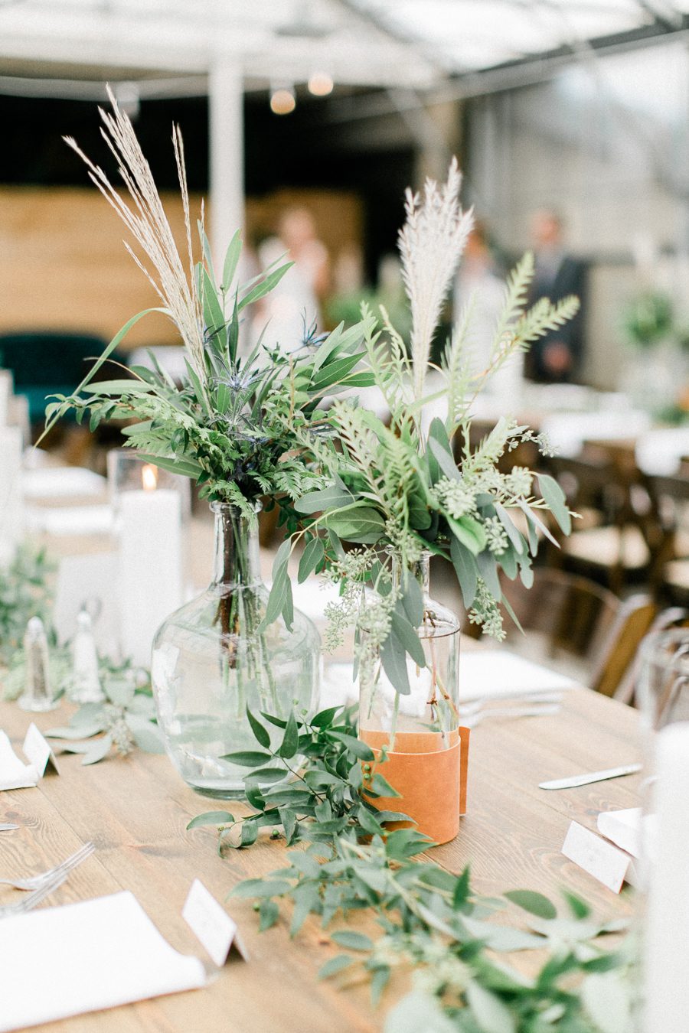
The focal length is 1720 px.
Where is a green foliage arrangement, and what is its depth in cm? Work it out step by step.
Location: (425, 460)
Edge pixels: (396, 687), (454, 162)
Size in pixels = sqrt((454 - 396)**2 + (687 - 162)**2) = 528 px
Physical size ~ 45.9 cm
Depth = focal length * physical size / size in pixels = 1720 * 45.9 / 528 = 149.5 cm
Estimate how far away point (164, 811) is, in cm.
163.0
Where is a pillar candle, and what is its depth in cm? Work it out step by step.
Location: (148, 565)
Edge pixels: (142, 663), (154, 489)
Size in pixels = sqrt((154 - 142)**2 + (663 - 489)**2) = 174 px
Physical size ~ 20.5 cm
Depth = focal length * physical size / size in pixels = 1720 * 20.5 / 174 = 202.6 cm
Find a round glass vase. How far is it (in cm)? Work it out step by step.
Location: (230, 666)
Edge pixels: (213, 796), (248, 521)
Size in pixels = sqrt((248 - 213)**2 + (796 - 521)**2) = 277 px
Physical size ~ 26.3 cm
Depth = focal length * physical size / size in pixels = 1720 * 26.3 / 277 = 163.3 cm
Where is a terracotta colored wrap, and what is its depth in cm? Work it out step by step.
Location: (423, 779)
Edge pixels: (385, 731), (458, 832)
Size in pixels = sqrt((458 - 385)**2 + (832 - 731)**2) = 125 px
Physical size ~ 11.1 cm
Depth = focal length * physical size / size in pixels = 1720 * 11.1 / 125 = 152.7 cm
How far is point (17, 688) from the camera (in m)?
1.959
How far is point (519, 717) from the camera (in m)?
1.911
